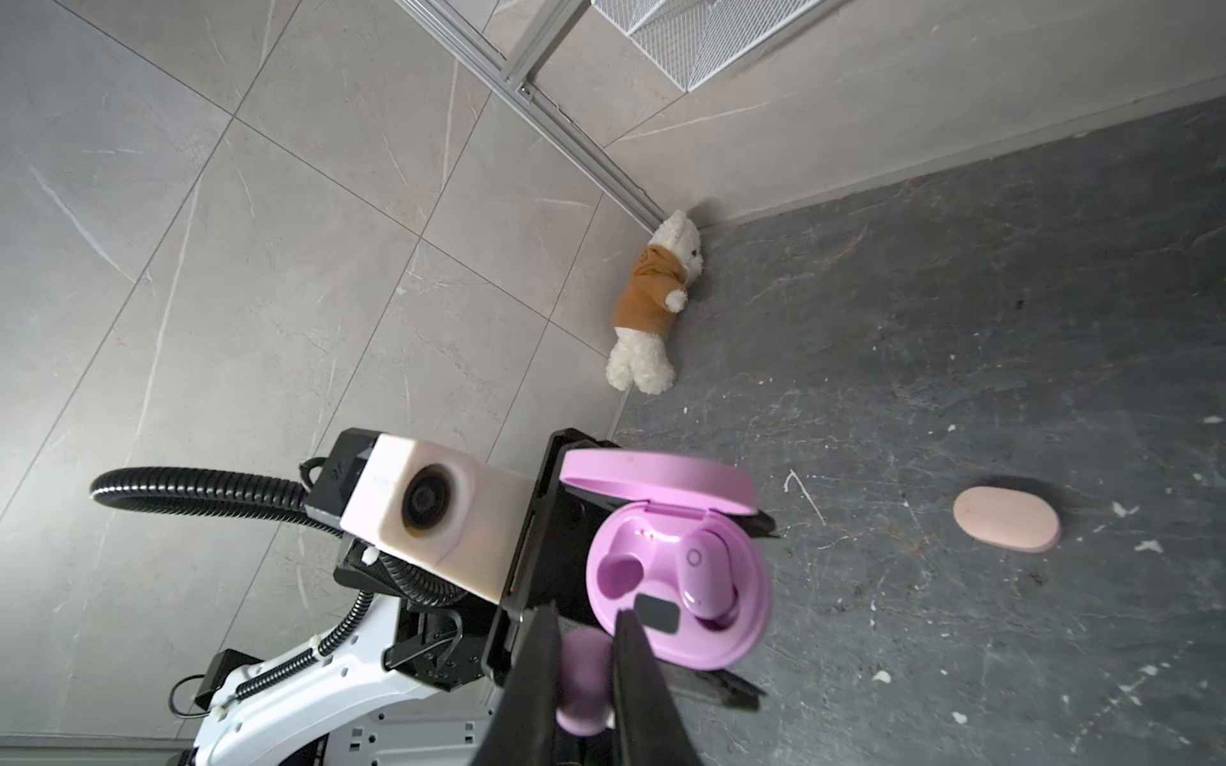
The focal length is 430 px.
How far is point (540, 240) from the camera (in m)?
0.782
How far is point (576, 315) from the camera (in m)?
0.830
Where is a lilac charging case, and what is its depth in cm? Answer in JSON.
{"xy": [636, 530], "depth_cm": 14.4}
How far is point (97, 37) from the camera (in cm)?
48.8
